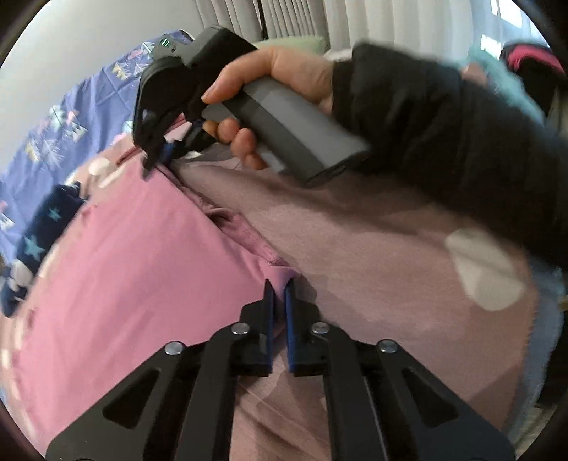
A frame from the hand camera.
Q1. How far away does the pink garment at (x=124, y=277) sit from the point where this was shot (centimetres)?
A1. It's roughly 14.2 centimetres from the lens.

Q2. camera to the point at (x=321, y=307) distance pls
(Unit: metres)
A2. 0.112 metres or so.

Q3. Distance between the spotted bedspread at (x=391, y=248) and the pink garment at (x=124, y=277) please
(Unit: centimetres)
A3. roughly 19.8 centimetres

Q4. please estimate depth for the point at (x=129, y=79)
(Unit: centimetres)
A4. Maybe 66.9 centimetres.

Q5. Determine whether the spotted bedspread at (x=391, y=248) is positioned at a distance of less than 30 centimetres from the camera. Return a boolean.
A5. true

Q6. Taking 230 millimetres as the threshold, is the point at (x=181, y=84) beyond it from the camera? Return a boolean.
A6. false

